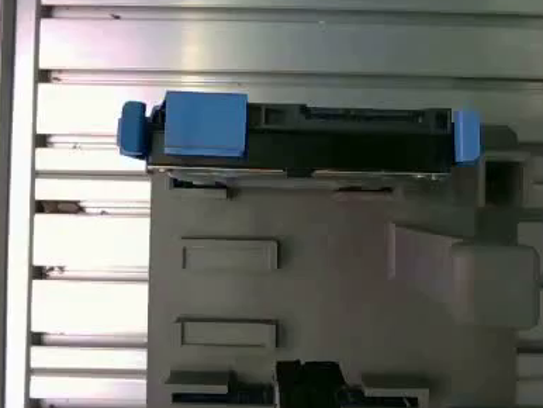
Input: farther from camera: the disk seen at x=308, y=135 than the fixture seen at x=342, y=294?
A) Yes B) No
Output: B) No
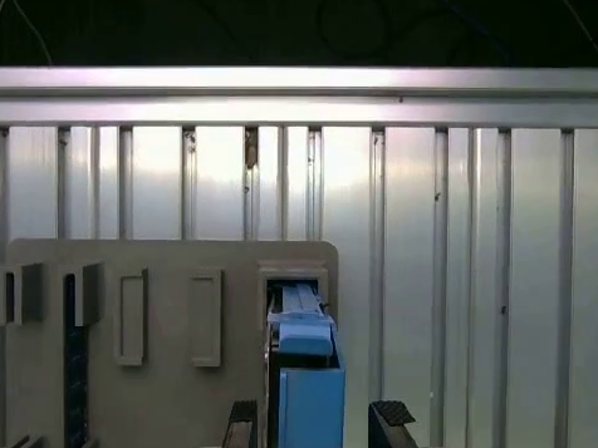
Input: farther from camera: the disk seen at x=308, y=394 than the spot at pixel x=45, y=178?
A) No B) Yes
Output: A) No
